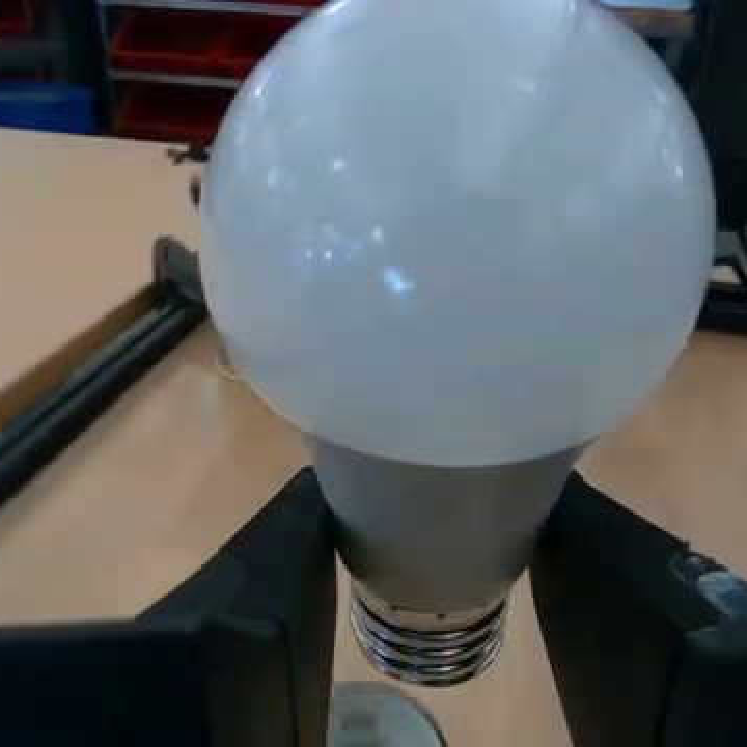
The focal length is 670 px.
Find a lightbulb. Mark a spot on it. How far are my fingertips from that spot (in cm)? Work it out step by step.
Where the fingertips would meet: at (434, 497), depth ≈ 11.0 cm
Lightbulb: at (455, 229), depth ≈ 5.8 cm
Ahead = object depth − fingertip depth = 5.8 − 11.0 = -5.2 cm
Right of the fingertips ≈ -0.3 cm
Down from the fingertips ≈ -3.2 cm
Distance = √(ahead² + right² + down²) = √((-5.2)² + (-0.3)² + (-3.2)²) = 6.1 cm
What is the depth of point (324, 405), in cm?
6.7
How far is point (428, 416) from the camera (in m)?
0.06
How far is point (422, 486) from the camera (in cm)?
7.2
